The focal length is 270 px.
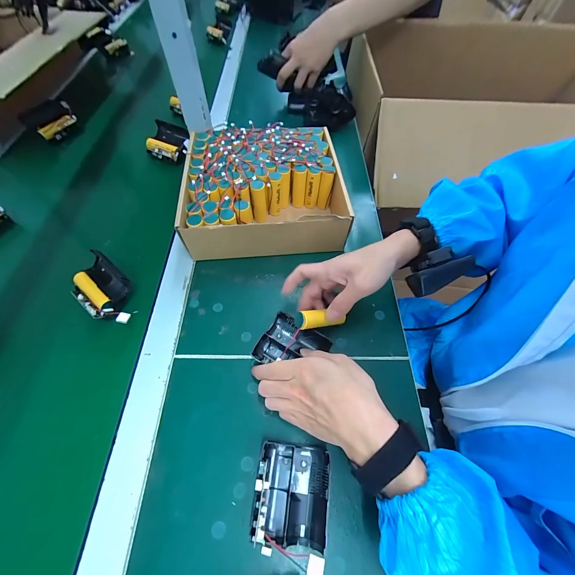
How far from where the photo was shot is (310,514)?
256 mm

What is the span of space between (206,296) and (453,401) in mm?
328

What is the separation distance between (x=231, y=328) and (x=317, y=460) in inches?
7.16

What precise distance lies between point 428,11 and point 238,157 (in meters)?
0.656

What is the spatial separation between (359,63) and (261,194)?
1.882ft

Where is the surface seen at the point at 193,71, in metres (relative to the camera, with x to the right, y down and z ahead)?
(-0.150, -0.346, 0.434)

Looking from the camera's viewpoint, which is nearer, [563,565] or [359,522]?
[563,565]

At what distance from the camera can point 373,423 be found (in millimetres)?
226

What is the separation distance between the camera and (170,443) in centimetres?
29.3

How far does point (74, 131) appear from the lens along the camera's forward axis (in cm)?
59.7

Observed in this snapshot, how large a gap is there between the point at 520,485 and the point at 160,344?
375 mm

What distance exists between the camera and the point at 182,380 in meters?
0.327

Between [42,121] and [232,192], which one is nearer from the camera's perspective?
[232,192]

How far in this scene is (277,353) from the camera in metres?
0.332

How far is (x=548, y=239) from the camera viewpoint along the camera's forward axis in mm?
237

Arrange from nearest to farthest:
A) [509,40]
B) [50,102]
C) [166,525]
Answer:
1. [166,525]
2. [50,102]
3. [509,40]

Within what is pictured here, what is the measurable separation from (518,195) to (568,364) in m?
0.204

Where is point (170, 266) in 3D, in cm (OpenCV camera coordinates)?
(-17.6, -3.1, 40.7)

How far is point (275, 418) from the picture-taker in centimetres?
30.6

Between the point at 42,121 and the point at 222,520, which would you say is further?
the point at 42,121

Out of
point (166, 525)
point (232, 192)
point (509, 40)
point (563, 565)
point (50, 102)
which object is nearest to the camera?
point (563, 565)

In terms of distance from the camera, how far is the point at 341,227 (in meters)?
0.378

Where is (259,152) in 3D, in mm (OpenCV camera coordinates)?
(-45, -222, 443)
